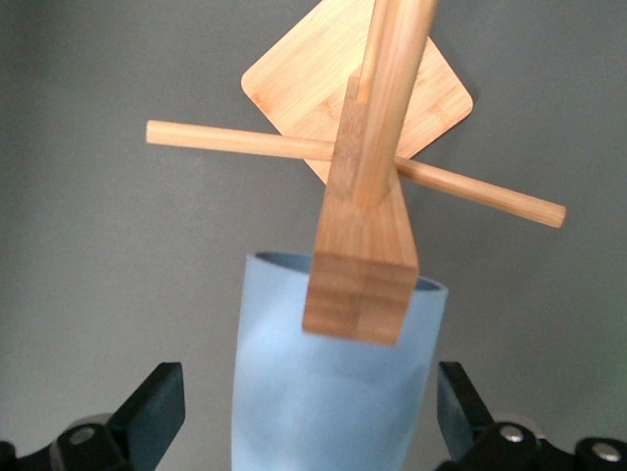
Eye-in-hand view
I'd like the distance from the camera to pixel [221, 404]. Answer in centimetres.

about 61.6 cm

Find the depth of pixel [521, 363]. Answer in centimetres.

about 53.6 cm

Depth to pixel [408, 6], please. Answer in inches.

about 3.9 in

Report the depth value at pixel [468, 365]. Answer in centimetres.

about 54.5 cm

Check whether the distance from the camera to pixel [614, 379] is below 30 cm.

no

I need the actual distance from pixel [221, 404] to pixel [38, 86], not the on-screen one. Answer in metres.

about 0.450 m

